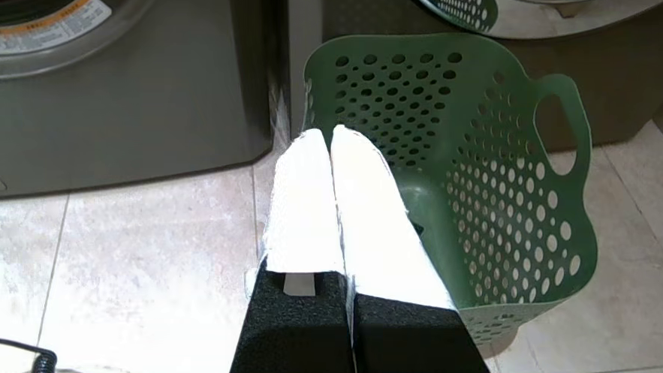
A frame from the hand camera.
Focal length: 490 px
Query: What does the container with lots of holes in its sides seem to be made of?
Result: Green plastic
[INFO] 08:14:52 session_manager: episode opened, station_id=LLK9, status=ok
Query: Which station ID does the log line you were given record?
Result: LLK9
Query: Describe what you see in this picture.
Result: A gripper with black fingers and bright white tips is held over a green perforated basket on a pale tiled floor, with grey appliances behind it.
Query: Now find how far the spot at (618, 372) is from the basket near (505, 191). Answer in centimetres.
Result: 31.4 centimetres
Query: Report the depth value at the spot at (119, 311). Answer in centimetres.
Result: 72.0 centimetres
Query: closest to cam between the spot at (231, 203) and the basket near (505, 191)?
Result: the basket near (505, 191)
Query: Could you work out the distance between the spot at (231, 203) and the spot at (568, 363), in centimetres?
Result: 56.4 centimetres
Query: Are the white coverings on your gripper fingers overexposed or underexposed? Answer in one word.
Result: Overexposed
